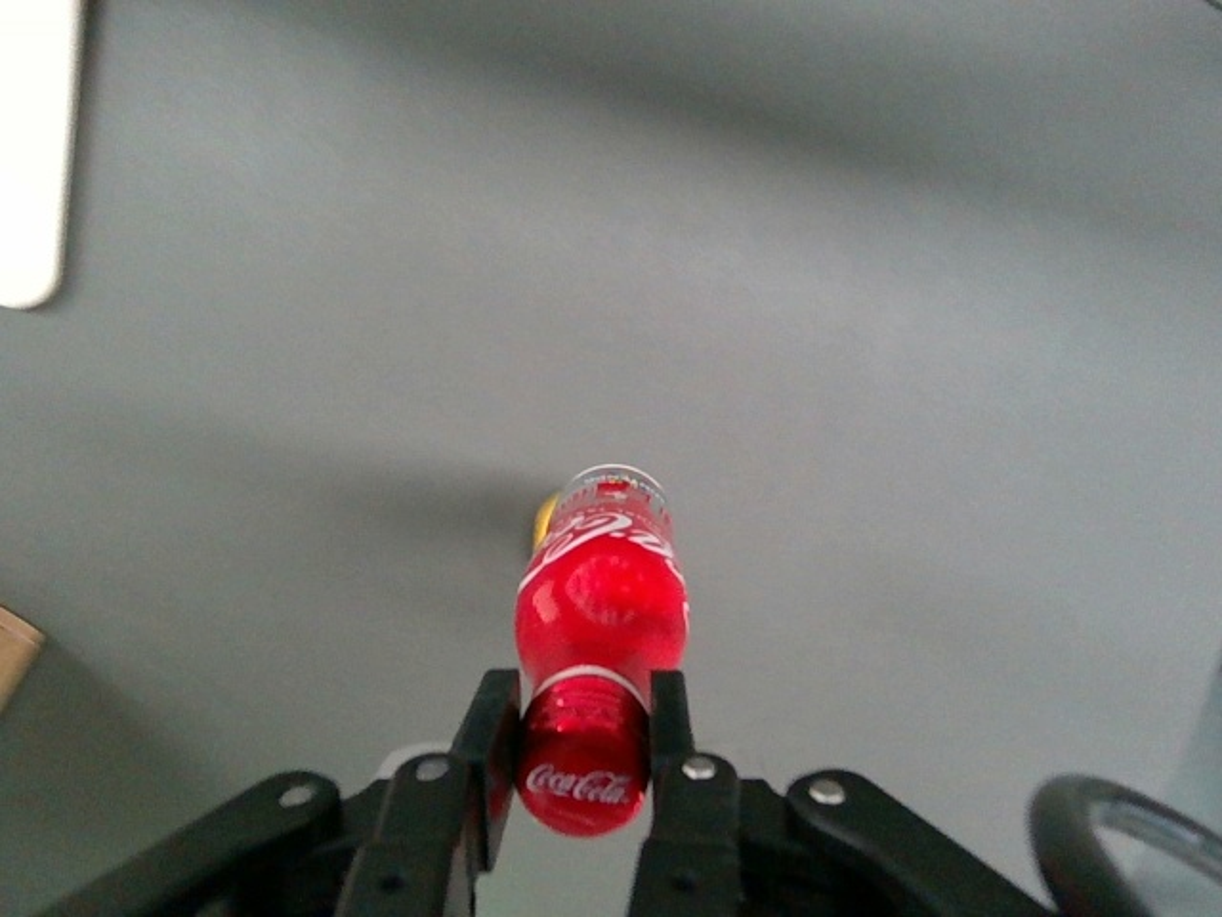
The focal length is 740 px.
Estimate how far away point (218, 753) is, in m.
0.619
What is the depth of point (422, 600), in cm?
59.0
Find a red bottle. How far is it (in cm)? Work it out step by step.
Pixel: (600, 621)
Edges: (518, 651), (682, 651)
Size in the image = 682 − 518 = 164 px
Physical size ≈ 4.0 cm
Distance from the camera = focal length × physical size / size in the image = 740 × 4.0 / 164 = 18.0 cm
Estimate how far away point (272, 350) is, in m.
0.555
